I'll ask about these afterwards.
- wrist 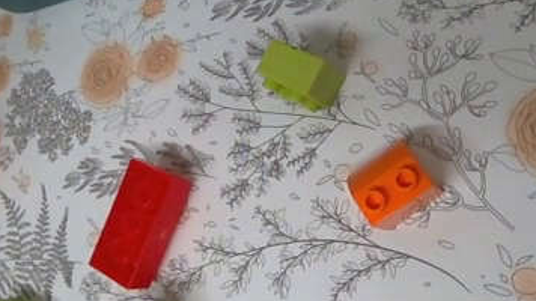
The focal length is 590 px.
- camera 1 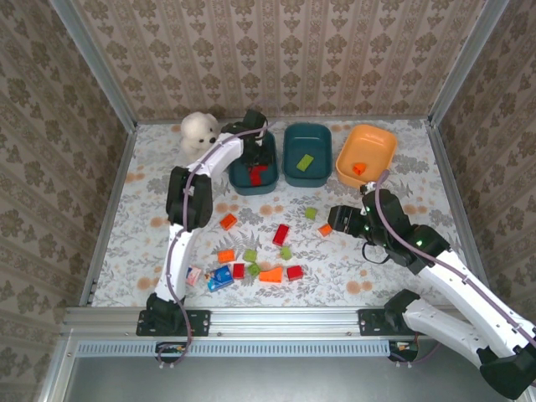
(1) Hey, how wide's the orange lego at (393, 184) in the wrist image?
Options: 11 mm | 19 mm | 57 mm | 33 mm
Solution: 33 mm
